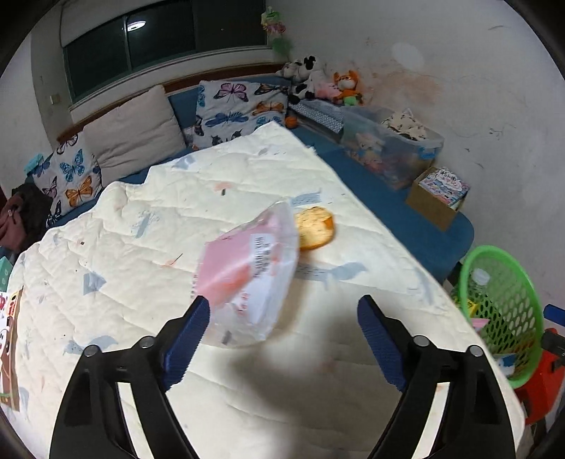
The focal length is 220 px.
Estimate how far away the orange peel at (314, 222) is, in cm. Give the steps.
Actual size ≈ 4.6 cm
Edges: (312, 207), (318, 248)
Apparent size = √((318 − 312)² + (248 − 207)²) = 41 px
Depth = focal length × actual size ÷ apparent size = 220 × 4.6 ÷ 41 = 24.7 cm
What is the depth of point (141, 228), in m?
0.261
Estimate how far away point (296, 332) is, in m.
0.174
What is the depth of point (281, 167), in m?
0.334
